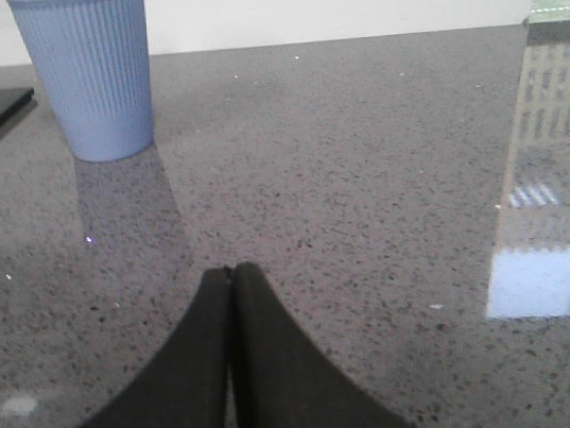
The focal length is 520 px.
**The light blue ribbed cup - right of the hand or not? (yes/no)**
no

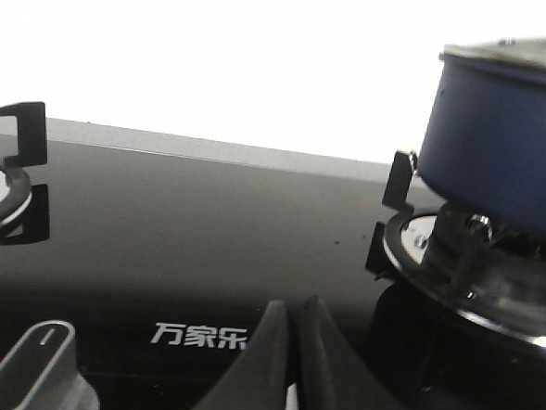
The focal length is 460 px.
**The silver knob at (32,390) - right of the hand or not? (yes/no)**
no

